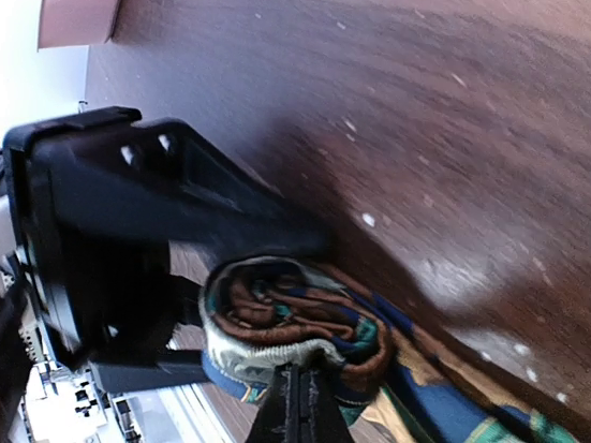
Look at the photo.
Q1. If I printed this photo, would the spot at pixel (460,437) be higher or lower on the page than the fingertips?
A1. lower

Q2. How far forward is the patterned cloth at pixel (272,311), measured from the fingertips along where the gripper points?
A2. about 1.0 cm

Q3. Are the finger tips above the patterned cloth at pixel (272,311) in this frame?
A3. no

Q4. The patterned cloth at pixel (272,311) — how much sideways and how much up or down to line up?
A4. 0.7 cm to the left / 1.7 cm up

